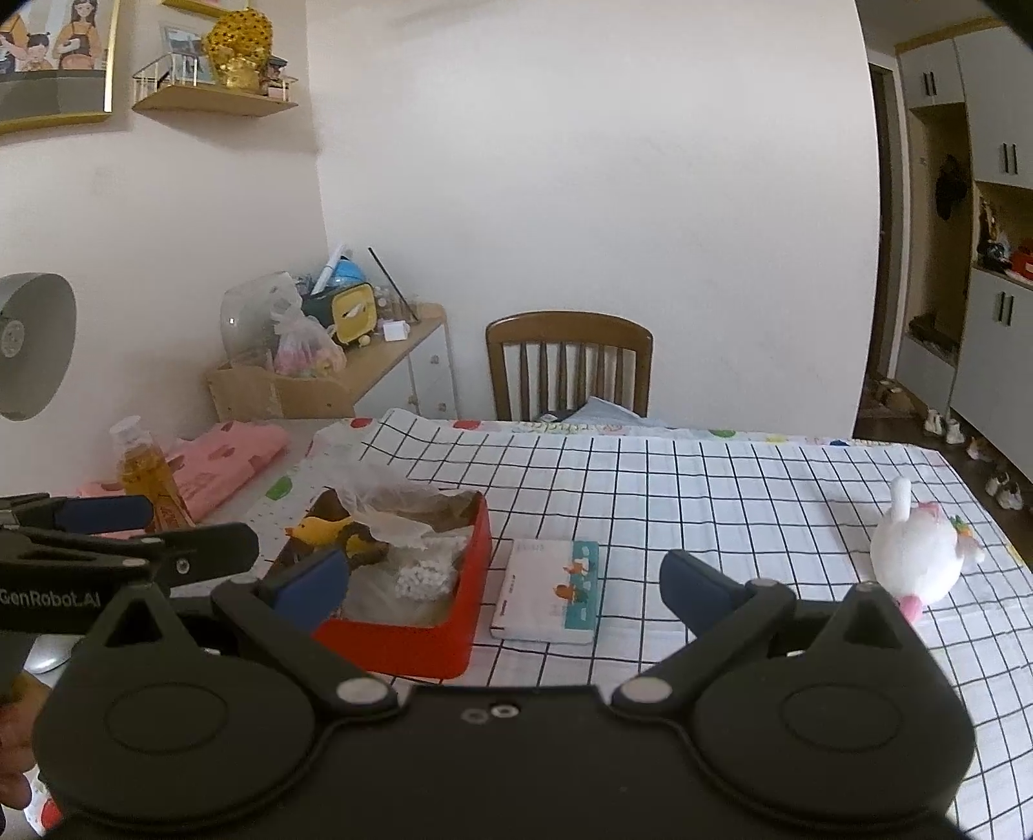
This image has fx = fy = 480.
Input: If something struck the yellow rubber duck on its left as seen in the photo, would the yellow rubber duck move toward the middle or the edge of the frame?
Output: the middle
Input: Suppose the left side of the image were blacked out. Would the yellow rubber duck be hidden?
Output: yes
